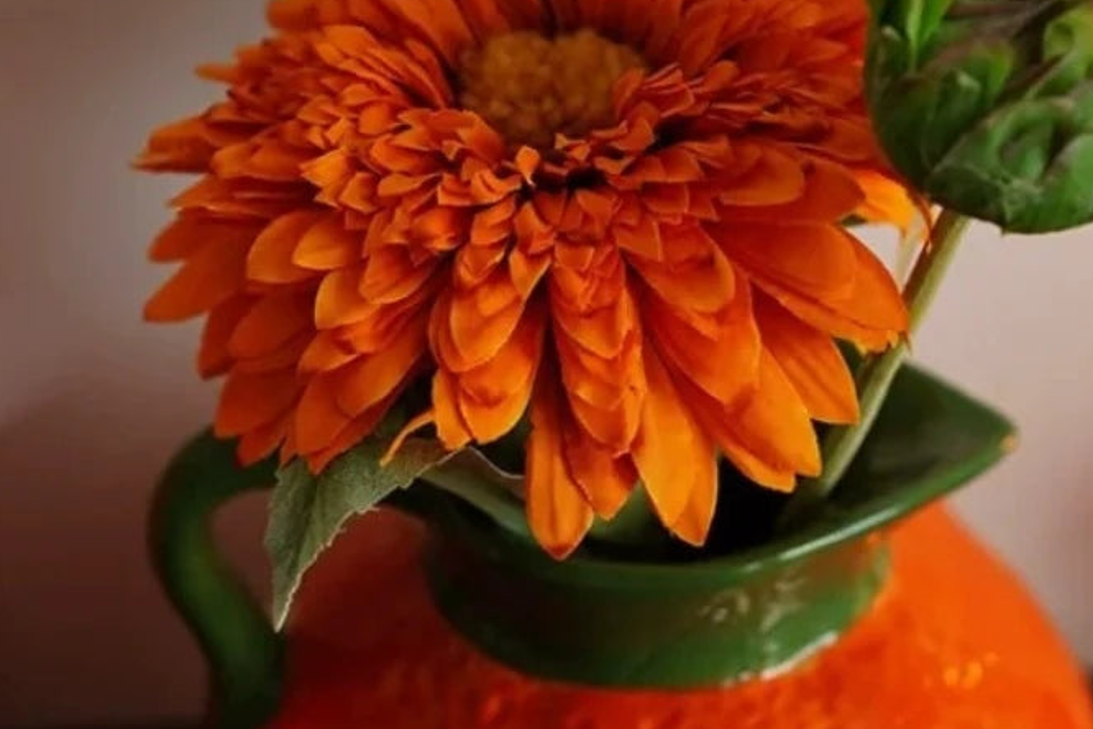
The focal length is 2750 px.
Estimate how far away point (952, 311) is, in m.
0.60
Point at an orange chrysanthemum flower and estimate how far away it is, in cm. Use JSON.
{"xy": [548, 184], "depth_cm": 40.6}
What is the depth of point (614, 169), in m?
0.40
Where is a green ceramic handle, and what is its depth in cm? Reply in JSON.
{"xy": [215, 585], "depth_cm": 49.9}
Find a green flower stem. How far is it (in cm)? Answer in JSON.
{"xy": [882, 368], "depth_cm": 43.0}
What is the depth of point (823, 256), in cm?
39.9
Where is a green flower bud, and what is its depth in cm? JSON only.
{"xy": [1039, 43], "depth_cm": 37.5}
